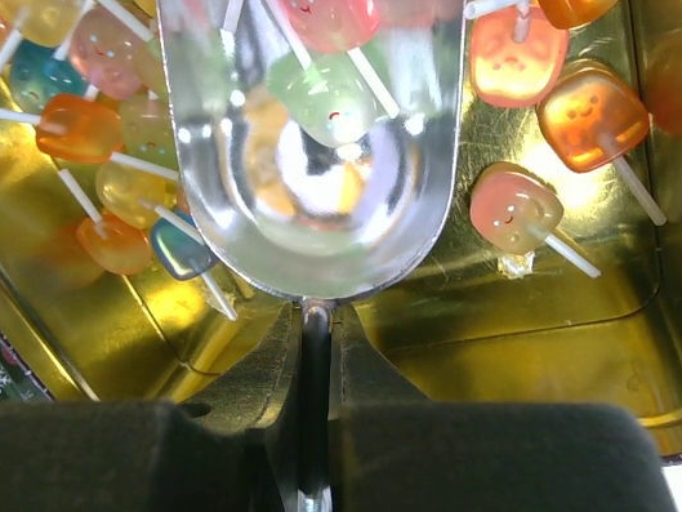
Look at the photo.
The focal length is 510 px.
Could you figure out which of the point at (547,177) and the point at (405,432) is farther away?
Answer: The point at (547,177).
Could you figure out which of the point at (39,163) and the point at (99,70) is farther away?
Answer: The point at (39,163).
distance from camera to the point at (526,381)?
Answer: 0.15m.
